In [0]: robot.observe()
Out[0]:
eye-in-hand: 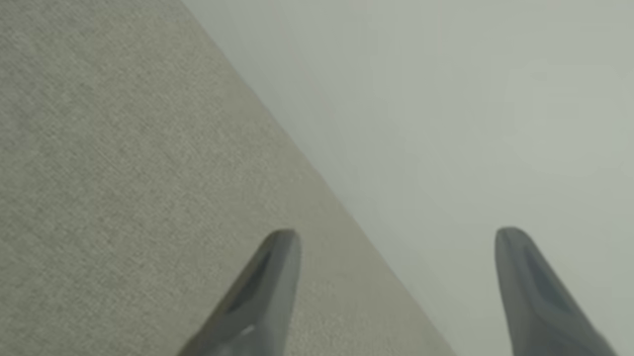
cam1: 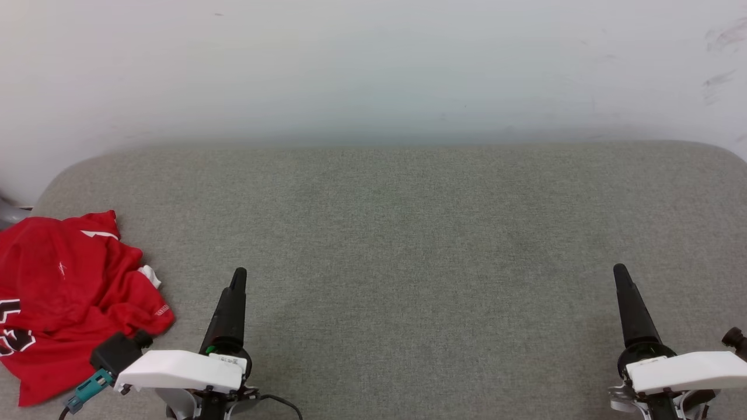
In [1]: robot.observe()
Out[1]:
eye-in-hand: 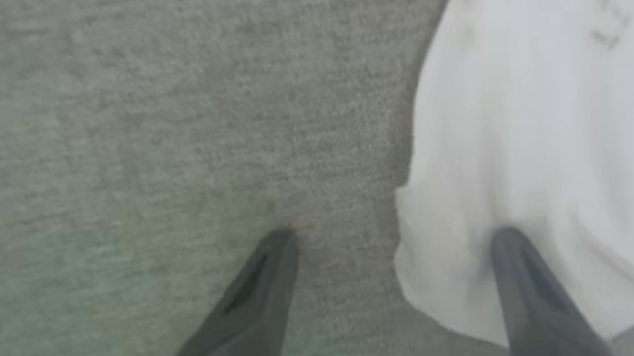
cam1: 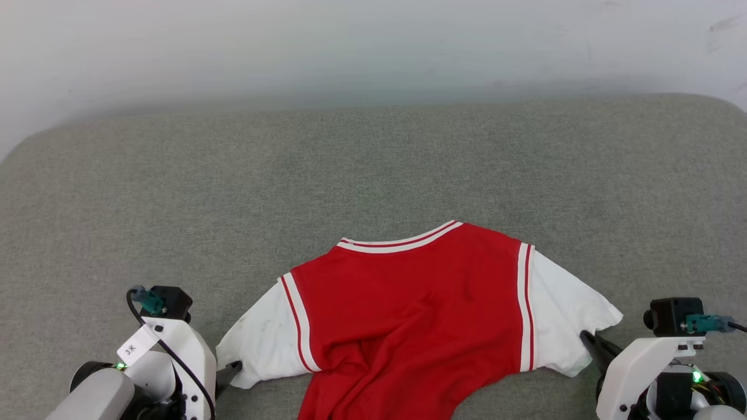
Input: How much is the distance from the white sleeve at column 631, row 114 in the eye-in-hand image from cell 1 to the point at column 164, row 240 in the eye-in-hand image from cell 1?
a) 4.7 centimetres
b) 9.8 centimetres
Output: b
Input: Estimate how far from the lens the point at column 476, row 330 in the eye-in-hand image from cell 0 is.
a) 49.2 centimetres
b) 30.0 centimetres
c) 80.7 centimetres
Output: c
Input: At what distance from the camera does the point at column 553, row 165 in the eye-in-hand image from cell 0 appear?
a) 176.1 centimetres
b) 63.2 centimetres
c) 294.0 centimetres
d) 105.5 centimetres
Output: b
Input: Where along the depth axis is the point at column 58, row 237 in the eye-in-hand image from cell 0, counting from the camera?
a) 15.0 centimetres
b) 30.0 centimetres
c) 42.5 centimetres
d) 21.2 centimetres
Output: d
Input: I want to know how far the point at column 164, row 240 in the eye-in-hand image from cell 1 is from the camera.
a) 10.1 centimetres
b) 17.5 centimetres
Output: a
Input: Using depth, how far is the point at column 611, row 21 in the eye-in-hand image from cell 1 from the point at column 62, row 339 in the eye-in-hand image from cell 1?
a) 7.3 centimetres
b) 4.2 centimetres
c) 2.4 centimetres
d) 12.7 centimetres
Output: d
